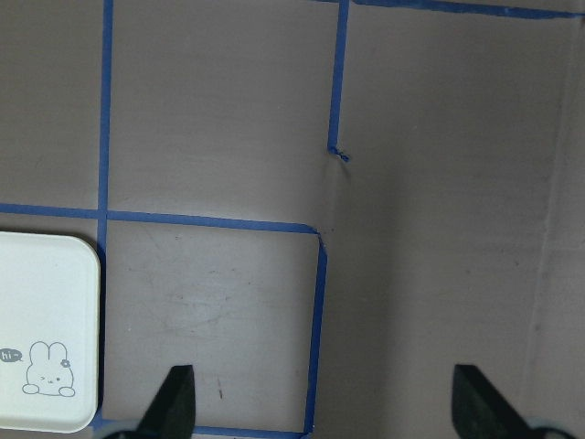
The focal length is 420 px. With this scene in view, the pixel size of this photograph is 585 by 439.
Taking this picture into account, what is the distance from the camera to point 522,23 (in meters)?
0.437

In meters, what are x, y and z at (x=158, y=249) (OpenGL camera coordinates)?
(-0.148, -0.030, -0.462)

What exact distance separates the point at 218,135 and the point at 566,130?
369 millimetres

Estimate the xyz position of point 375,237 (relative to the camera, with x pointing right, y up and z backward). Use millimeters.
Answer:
(87, -17, -461)

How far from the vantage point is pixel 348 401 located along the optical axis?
48.2 cm

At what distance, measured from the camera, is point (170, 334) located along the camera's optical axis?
0.473m

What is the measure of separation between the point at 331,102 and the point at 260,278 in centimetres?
20.3

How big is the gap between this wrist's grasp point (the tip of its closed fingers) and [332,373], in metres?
0.339

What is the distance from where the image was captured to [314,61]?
440 mm

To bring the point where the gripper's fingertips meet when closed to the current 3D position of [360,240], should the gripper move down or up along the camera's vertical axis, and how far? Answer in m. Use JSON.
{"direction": "up", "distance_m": 0.036}

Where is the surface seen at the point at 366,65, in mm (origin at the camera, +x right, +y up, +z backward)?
(74, 162, -441)

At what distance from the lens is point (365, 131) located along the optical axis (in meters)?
0.448

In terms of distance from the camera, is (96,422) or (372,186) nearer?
(372,186)

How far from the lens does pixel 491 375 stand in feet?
1.573

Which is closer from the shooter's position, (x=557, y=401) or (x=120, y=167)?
(x=120, y=167)

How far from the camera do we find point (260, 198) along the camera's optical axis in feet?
1.496

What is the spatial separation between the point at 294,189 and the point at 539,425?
1.286ft

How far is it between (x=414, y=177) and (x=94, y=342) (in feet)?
1.292

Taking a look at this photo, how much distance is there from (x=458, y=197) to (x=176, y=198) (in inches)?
11.92

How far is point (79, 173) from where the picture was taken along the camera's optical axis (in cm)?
45.2

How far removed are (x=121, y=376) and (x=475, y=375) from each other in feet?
1.457

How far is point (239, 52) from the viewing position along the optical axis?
439mm

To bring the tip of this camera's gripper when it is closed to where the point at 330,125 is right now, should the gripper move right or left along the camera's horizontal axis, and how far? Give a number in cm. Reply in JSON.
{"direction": "right", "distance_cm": 2.5}

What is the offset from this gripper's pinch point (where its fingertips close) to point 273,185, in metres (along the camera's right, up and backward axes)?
(-0.035, 0.096, -0.294)
